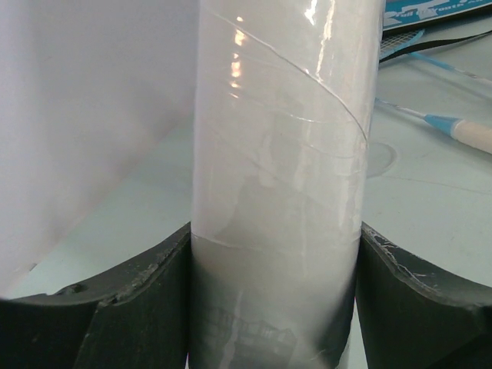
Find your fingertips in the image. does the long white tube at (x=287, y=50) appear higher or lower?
higher
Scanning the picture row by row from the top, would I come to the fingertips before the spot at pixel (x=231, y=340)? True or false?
true
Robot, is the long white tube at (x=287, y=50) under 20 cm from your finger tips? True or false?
true
